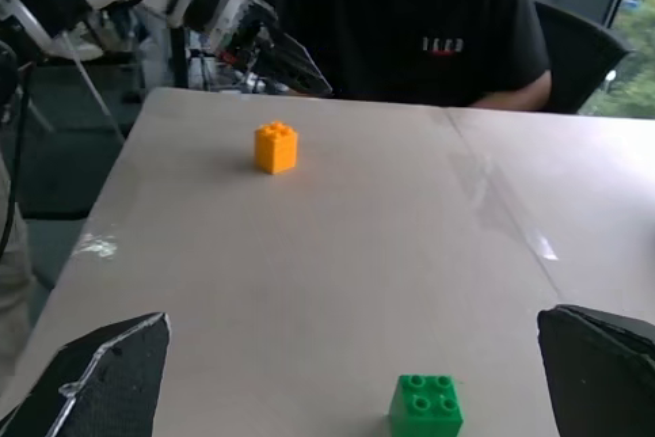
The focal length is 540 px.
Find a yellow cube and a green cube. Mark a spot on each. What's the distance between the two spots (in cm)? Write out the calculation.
Yellow cube: at (274, 139), depth ≈ 53.0 cm
Green cube: at (425, 415), depth ≈ 28.1 cm
Difference in the image plane ≈ 22.7 cm
Depth difference = 53.0 - 28.1 = 24.9 cm
Total distance = sqrt(difference in the image plane^2 + depth difference^2) = sqrt(22.7^2 + 24.9^2) = 33.7 cm
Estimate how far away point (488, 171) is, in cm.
58.9
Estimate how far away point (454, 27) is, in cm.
89.3
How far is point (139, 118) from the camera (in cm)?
64.9
